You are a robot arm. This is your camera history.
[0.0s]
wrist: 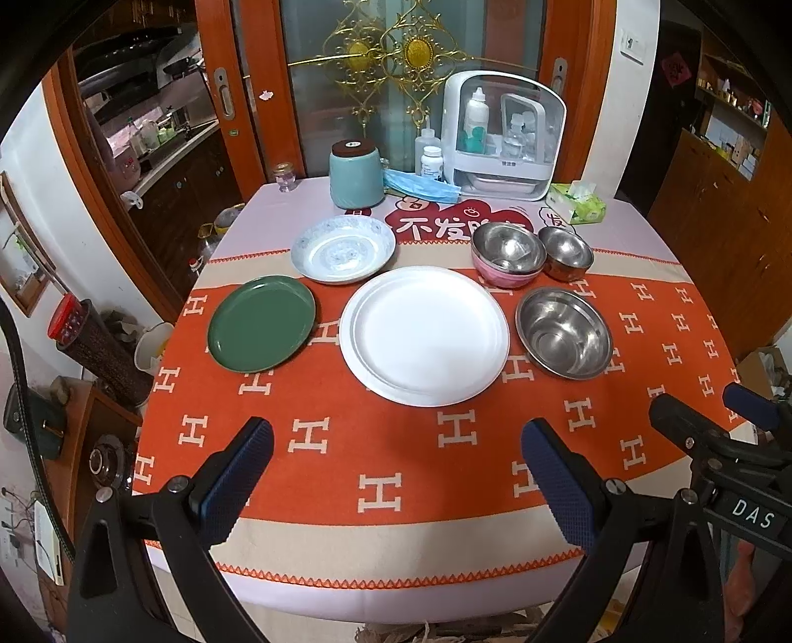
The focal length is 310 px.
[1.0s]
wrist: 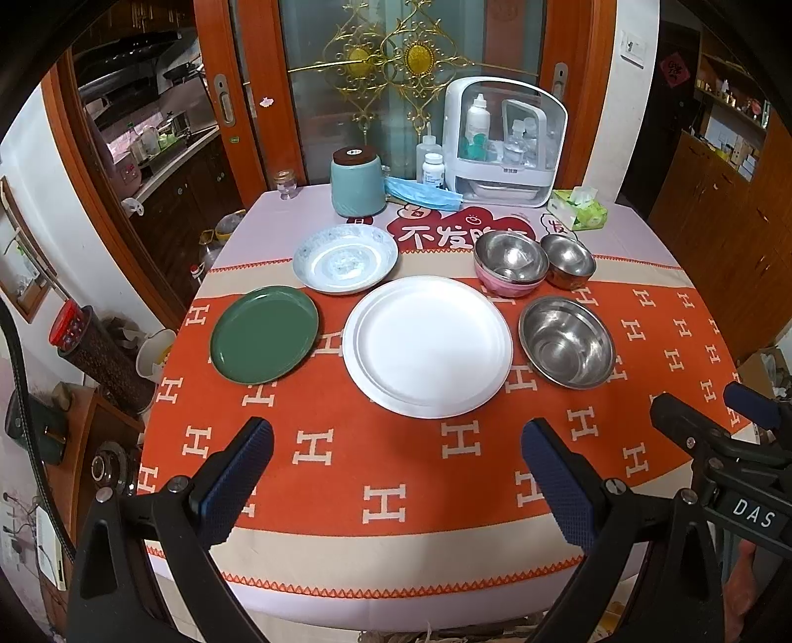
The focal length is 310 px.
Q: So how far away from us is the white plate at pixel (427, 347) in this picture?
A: 40.6 centimeters
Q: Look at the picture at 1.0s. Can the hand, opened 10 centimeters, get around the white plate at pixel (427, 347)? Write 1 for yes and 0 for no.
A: 0
